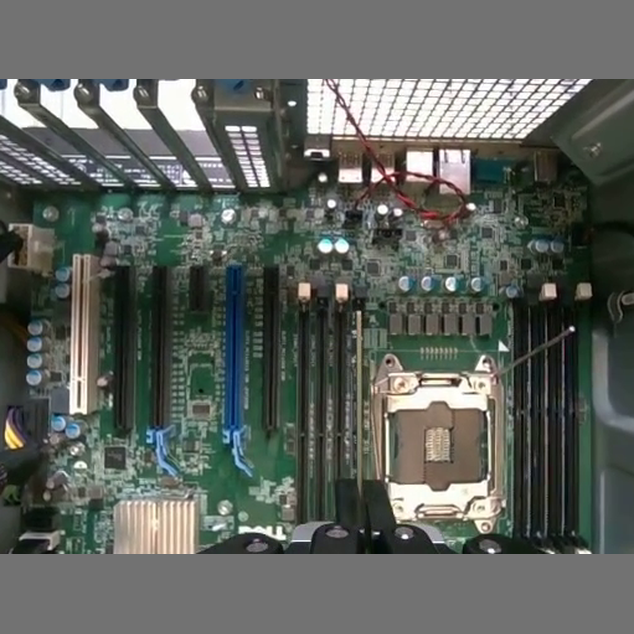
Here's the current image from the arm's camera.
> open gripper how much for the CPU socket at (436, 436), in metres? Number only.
0.075
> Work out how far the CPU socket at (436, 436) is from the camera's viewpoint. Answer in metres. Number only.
0.279
